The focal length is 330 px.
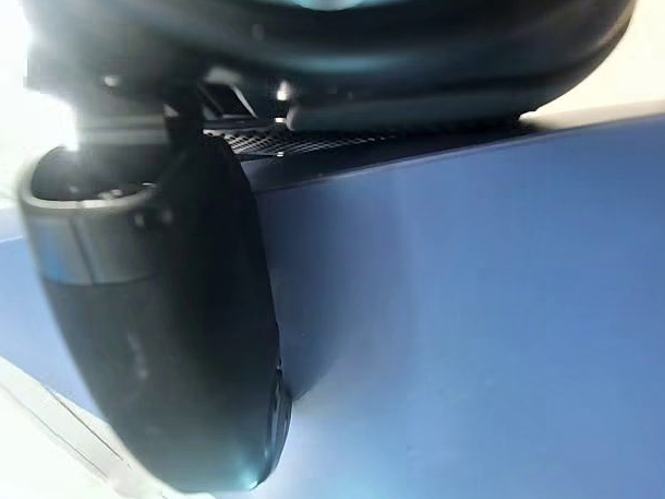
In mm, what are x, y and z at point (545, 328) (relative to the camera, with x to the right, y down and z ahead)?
(54, 20, 81)

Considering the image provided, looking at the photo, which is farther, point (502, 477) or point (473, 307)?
point (502, 477)

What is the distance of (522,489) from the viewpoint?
0.106 metres

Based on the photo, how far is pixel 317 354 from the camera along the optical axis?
94 millimetres

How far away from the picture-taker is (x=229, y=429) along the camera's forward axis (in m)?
0.062

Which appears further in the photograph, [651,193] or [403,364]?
[403,364]

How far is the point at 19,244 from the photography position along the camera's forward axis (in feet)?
0.380

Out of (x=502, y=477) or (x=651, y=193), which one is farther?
(x=502, y=477)

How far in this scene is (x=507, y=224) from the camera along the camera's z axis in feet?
0.236

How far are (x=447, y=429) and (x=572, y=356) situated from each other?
0.042 metres

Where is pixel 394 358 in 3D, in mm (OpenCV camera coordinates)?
(17, 31, 91)

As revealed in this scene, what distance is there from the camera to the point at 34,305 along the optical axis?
128 millimetres

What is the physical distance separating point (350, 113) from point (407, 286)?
0.043m

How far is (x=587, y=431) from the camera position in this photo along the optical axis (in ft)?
0.304

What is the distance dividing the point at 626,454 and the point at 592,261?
7.0 centimetres

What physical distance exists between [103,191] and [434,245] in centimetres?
6.4

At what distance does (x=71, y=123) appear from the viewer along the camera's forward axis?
50 millimetres

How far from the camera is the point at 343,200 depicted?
0.245 feet

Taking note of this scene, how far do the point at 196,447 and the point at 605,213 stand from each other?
0.095 meters

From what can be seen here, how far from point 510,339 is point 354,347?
41 millimetres

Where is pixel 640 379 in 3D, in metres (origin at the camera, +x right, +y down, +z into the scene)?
(0.081, 0.034, 0.083)
